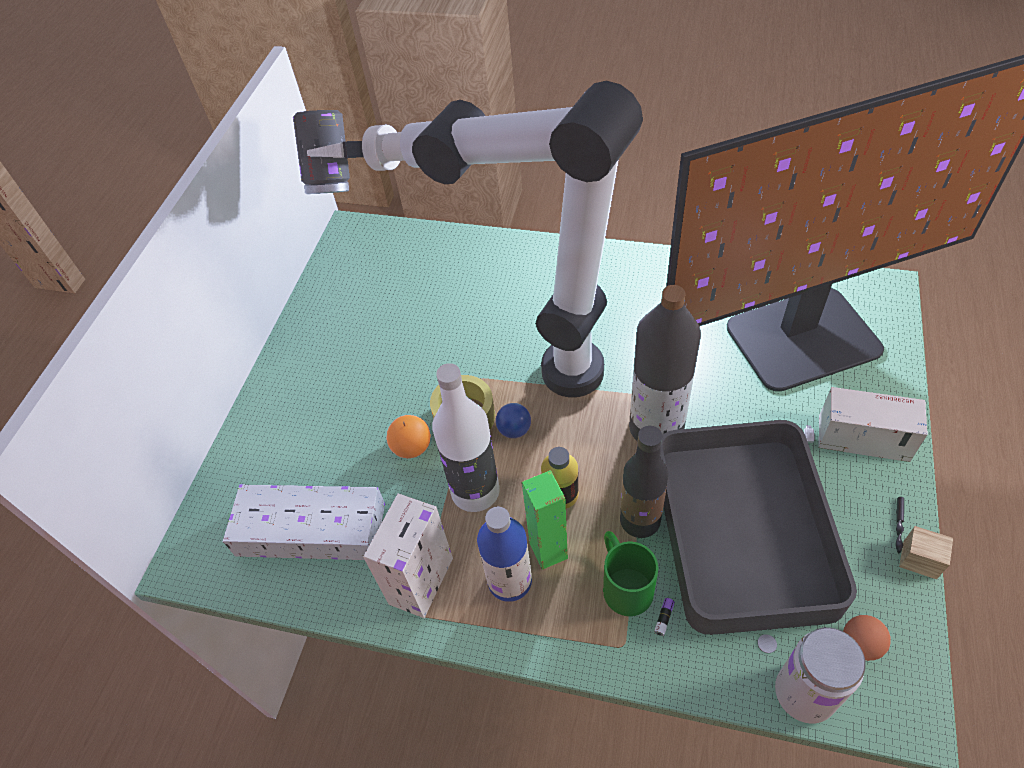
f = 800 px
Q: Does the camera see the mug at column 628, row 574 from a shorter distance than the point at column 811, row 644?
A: no
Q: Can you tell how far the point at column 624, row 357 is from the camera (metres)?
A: 1.371
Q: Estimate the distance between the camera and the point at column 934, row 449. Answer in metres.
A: 1.990
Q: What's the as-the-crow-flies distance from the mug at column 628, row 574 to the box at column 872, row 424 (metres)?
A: 0.419
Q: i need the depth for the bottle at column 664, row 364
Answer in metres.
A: 1.083
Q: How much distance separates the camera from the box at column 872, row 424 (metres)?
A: 1.166
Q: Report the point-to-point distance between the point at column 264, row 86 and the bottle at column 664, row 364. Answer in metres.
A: 0.815
